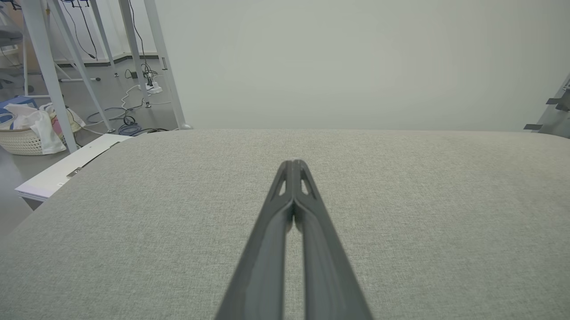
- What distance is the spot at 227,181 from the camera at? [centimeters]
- about 31.2 centimeters
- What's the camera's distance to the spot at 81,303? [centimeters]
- about 18.2 centimeters
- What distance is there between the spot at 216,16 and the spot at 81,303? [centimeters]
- about 60.1 centimeters
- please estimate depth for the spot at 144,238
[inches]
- about 9.3 inches
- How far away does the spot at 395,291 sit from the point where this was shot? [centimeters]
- about 19.3 centimeters
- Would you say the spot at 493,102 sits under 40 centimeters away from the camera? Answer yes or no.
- no
